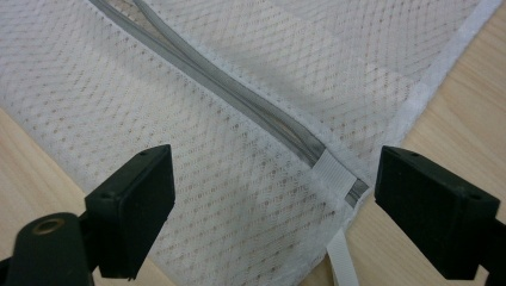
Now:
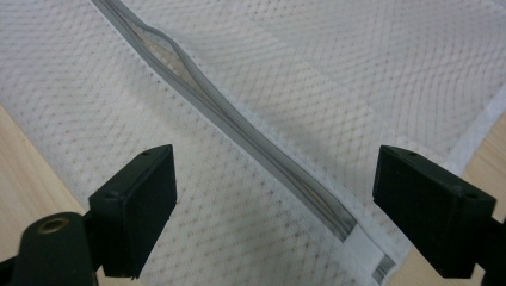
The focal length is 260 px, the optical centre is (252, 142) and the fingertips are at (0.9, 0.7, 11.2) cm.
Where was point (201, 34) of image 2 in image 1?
out of view
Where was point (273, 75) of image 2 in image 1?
[235, 17]
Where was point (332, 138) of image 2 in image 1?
[298, 72]
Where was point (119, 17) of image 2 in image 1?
out of view
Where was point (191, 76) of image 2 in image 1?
[153, 26]
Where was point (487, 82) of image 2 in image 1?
[460, 4]
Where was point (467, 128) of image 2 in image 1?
[439, 50]
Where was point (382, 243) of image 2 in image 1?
[353, 167]
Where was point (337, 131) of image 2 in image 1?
[302, 65]
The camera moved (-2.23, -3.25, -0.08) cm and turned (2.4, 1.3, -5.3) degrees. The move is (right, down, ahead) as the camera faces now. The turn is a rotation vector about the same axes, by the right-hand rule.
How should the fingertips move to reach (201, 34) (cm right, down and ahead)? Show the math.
Match in image 1: out of view, so can't triangulate
Depth ≈ 18.7 cm
Right of the camera = (x - centre x) · depth / focal length = (201 - 252) · 18.7 / 260 = -3.7 cm
Down from the camera = (y - centre y) · depth / focal length = (34 - 142) · 18.7 / 260 = -7.8 cm
From the fingertips = (right, down, depth) - fingertips = (-3.7, -7.8, 18.7) - (0.9, 0.7, 11.2) = (-4.6, -8.5, 7.5) cm
Between the fingers? no
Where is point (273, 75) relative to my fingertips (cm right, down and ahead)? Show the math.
Match in image 1: (235, 17)
Lens distortion: small
Corrected for the turn = (235, 17) rotated by (-2.4, -1.3, 5.3) degrees = (240, 29)
Shift in y = 29 - 75 = -46 px
Pixels from centre = 29 - 142 = -113 px
Depth = (focal length · move down - pixels from centre · move ahead) / shift = (260 · (-3.25) - (-113) · (-0.08)) / (-46) = (-845 - 9.04) / (-46) = -854.04 / (-46) = 18.6 cm
Right of the camera = (x - centre x) · depth / focal length = (273 - 252) · 18.6 / 260 = 1.5 cm
Down from the camera = (y - centre y) · depth / focal length = (75 - 142) · 18.6 / 260 = -4.8 cm
From the fingertips = (right, down, depth) - fingertips = (1.5, -4.8, 18.6) - (0.9, 0.7, 11.2) = (0.6, -5.5, 7.4) cm
Between the fingers? no
